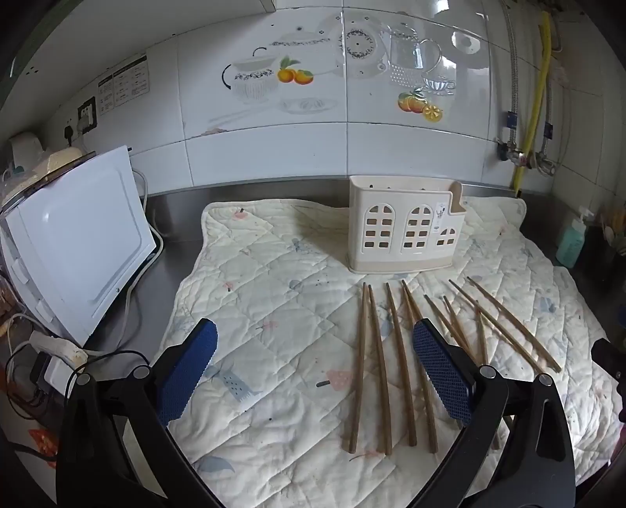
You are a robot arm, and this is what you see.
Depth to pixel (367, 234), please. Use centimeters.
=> 34.7
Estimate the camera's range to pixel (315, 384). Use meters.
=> 0.228
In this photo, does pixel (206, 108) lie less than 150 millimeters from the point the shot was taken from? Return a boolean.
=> False
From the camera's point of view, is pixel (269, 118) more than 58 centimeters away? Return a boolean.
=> False
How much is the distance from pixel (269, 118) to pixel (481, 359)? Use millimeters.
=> 515
